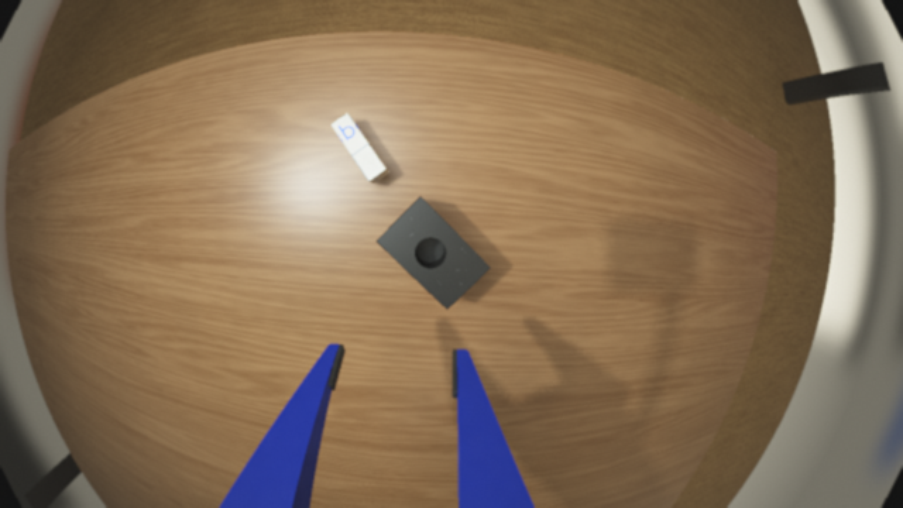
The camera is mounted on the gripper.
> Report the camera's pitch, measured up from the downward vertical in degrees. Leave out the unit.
10
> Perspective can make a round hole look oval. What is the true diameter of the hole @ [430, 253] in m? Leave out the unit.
0.019
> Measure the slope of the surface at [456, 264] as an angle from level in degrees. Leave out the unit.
0
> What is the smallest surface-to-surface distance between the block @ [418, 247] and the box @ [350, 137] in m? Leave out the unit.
0.030
